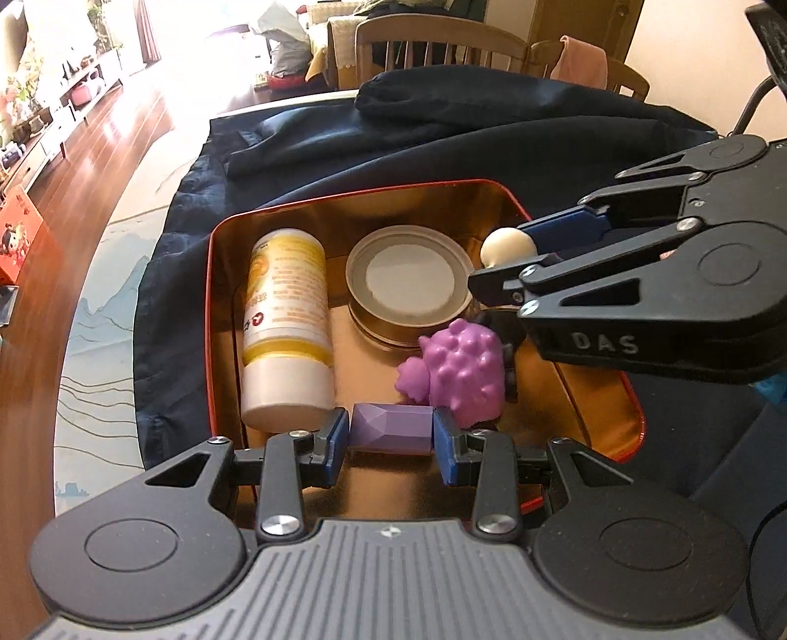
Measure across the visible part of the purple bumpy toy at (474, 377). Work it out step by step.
Physical size ~ 4.5 cm
Edge pixels: (421, 352), (505, 392)
Apparent size = sqrt((505 - 421)**2 + (392 - 352)**2) = 93 px
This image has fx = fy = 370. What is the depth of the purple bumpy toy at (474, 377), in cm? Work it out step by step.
Distance from the camera = focal length * physical size / apparent size = 370 * 4.5 / 93 = 17.9 cm
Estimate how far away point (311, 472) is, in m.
0.10
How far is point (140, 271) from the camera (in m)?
0.24
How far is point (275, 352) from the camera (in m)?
0.16
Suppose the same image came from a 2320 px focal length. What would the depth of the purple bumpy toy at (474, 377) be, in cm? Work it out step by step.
Distance from the camera = focal length * physical size / apparent size = 2320 * 4.5 / 93 = 112.3 cm
